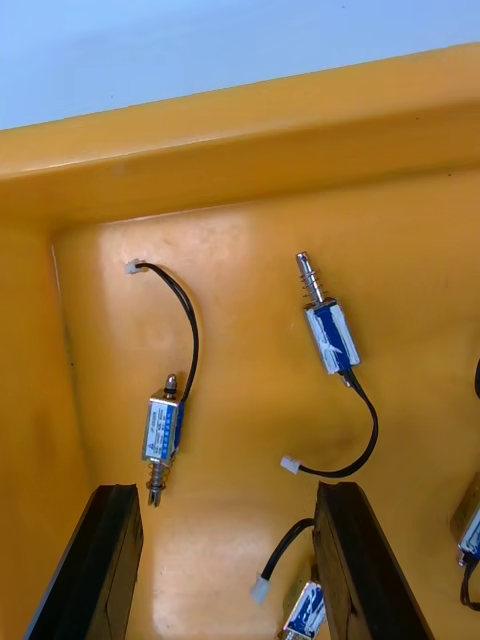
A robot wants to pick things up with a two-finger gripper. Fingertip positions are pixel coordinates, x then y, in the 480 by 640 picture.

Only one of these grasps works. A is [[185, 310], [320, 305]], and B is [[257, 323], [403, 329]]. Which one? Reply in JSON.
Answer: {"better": "B", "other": "finger_hits_object"}

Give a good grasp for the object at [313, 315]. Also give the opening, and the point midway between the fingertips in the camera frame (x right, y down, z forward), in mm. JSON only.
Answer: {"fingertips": [[288, 363], [389, 369]], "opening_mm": 44, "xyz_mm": [48, 25, 176]}

